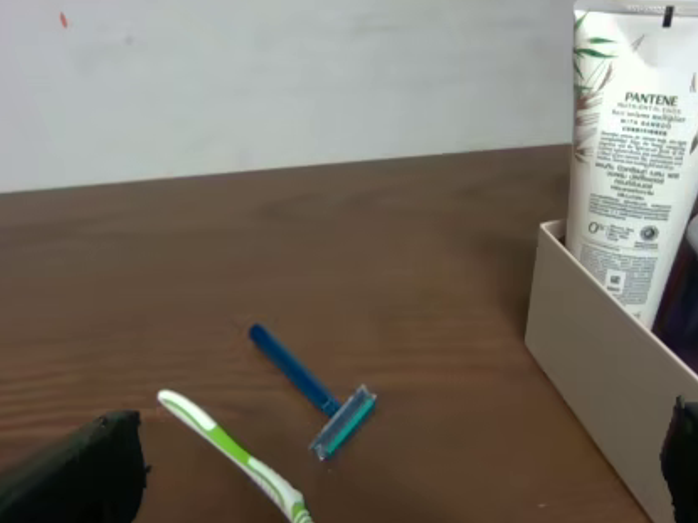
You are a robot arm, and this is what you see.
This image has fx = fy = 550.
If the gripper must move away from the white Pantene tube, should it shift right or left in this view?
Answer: left
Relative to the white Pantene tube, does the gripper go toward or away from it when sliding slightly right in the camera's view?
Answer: toward
